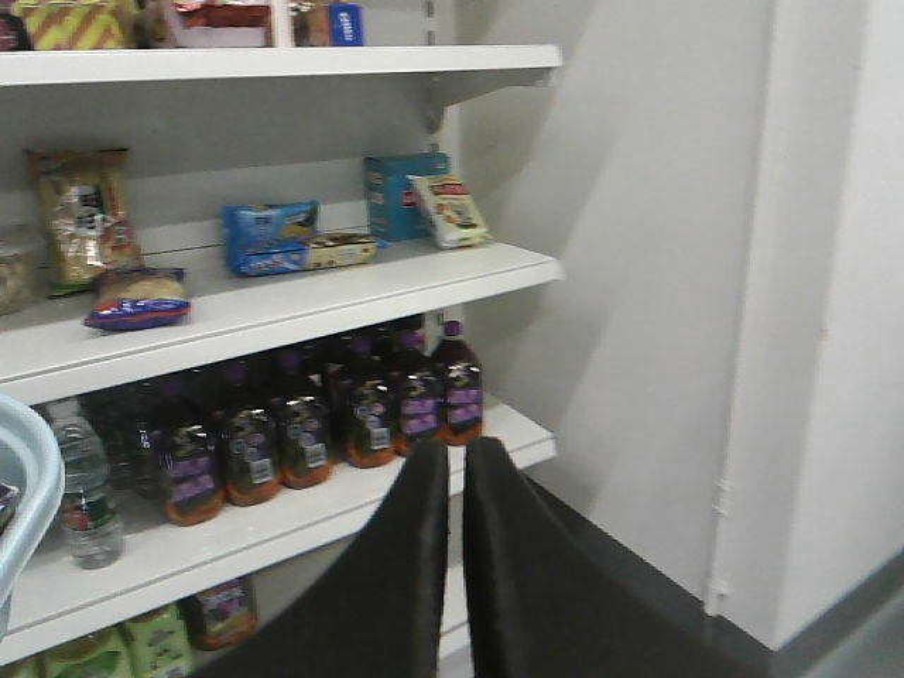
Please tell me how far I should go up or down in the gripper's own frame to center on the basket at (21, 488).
down 108 millimeters
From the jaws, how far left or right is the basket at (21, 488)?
left 189 millimeters
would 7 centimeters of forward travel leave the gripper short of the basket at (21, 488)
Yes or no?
yes
